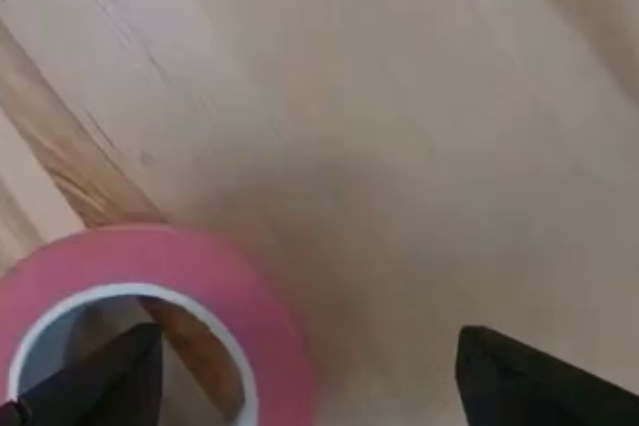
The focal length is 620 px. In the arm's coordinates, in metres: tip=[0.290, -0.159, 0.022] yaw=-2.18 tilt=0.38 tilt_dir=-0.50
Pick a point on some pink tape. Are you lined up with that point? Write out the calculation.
Pink tape: at (280, 362)
Where the gripper would land: (314, 366)
Error right in the image: about -0.006 m
Error up in the image: about 0.002 m
Image right, in the arm's axes = (cos(yaw), sin(yaw)) = (cos(-2.18), sin(-2.18)) = (-0.572, -0.820)
Image up, in the arm's axes = (-sin(yaw), cos(yaw)) = (0.820, -0.572)
Move = error right * image right + error up * image up = -0.006 * (-0.572, -0.820) + 0.002 * (0.820, -0.572) = (0.005, 0.004) m
Goal = tip + move = (0.290, -0.159) + (0.005, 0.004) = (0.295, -0.155) m
Length of the move = sqrt(0.005^2 + 0.004^2) = 0.006 m
Lined up (within 0.02 m)? 0.006 < 0.02, so yes
